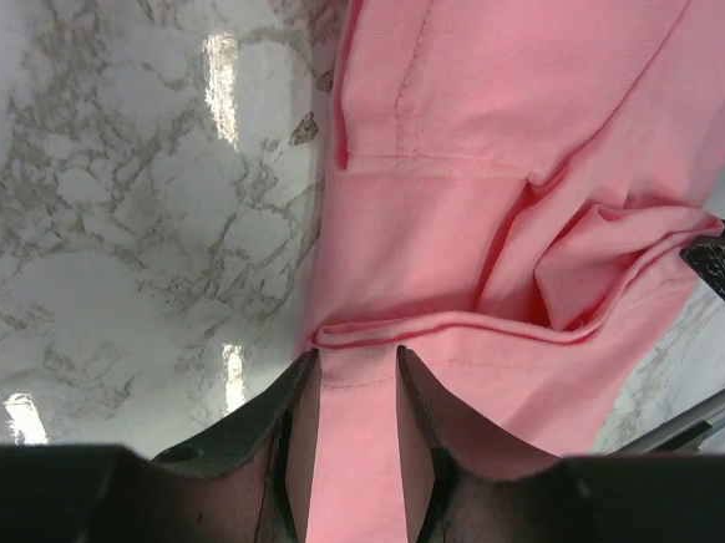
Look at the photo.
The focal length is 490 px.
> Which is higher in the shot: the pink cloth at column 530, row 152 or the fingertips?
The pink cloth at column 530, row 152
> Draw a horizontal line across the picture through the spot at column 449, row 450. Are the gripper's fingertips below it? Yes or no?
No
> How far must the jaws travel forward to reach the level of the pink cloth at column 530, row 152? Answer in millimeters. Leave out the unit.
38
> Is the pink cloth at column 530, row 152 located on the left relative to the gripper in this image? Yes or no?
No
